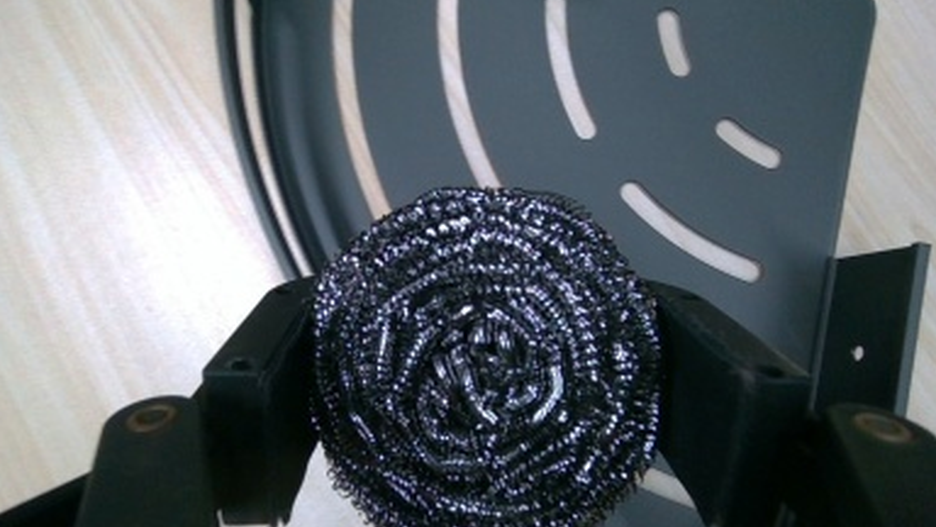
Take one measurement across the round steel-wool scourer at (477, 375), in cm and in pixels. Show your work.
Actual span ≈ 5.0 cm
Edges: (318, 375), (656, 375)
Span in pixels = 656 - 318 = 338 px
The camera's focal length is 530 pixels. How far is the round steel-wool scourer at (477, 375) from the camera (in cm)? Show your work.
Distance = focal length · actual span / span in pixels = 530 · 5.0 / 338 = 7.8 cm
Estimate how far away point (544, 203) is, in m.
0.080
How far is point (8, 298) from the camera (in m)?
0.206
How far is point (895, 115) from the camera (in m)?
0.184
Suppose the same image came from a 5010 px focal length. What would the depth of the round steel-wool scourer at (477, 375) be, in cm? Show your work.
Distance = focal length · actual span / span in pixels = 5010 · 5.0 / 338 = 74.1 cm
